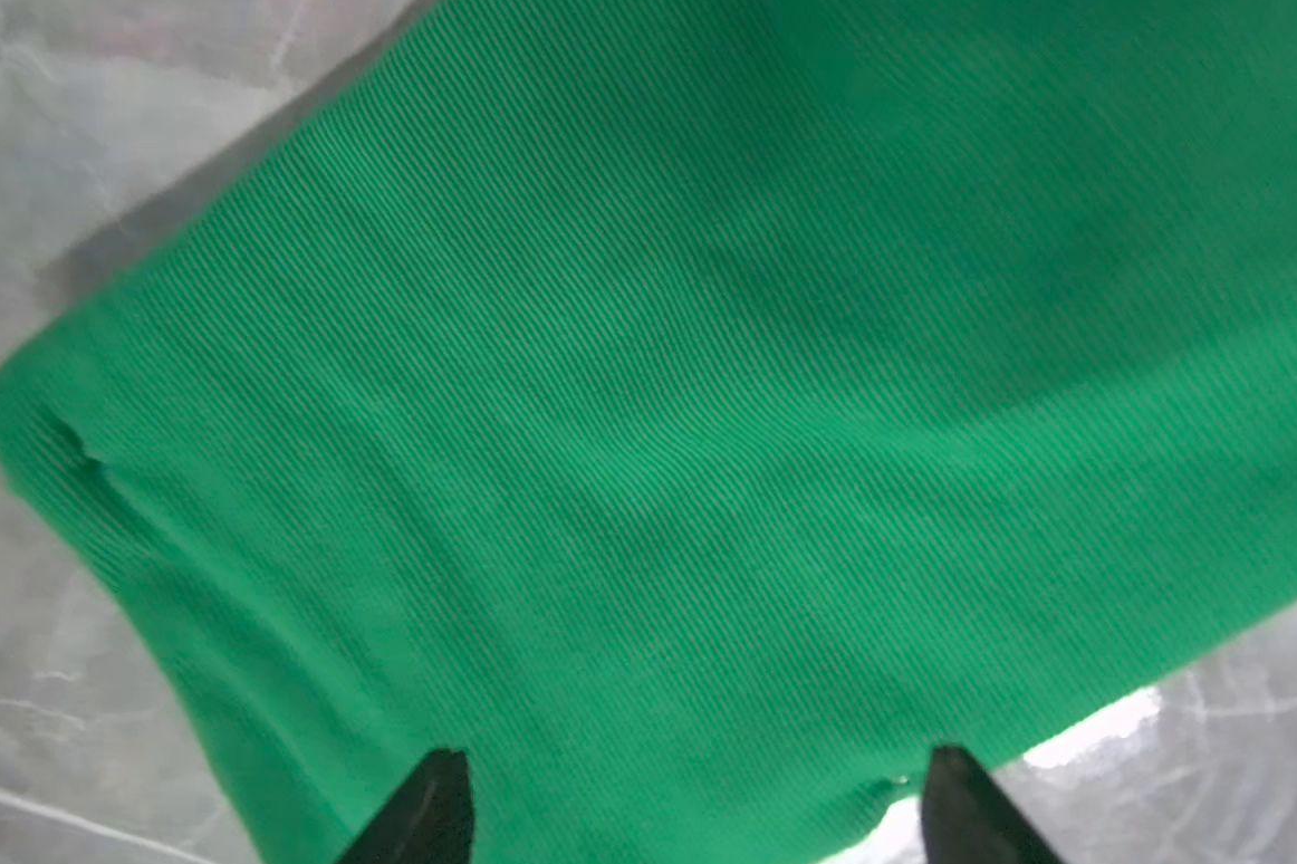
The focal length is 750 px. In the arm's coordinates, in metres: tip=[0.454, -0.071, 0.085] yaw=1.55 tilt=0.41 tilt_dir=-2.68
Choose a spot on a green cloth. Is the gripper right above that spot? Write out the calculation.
Green cloth: pixel (1037, 173)
Going straight down, the gripper lands at: (728, 596)
Offset right in the image ≈ 0.054 m
Offset up in the image ≈ 0.078 m
Image right, in the arm's axes = (cos(yaw), sin(yaw)) = (cos(1.55), sin(1.55)) = (0.021, 1.000)
Image up, in the arm's axes = (-sin(yaw), cos(yaw)) = (-1.000, 0.021)
Move = offset right × image right + offset up × image up = 0.054 × (0.021, 1.000) + 0.078 × (-1.000, 0.021) = (-0.077, 0.056) m
Target = tip + move = (0.454, -0.071) + (-0.077, 0.056) = (0.377, -0.015) m
Length of the move = √((-0.077)² + 0.056²) = 0.095 m
Lined up (within 0.02 m)? 0.095 ≥ 0.02, so no
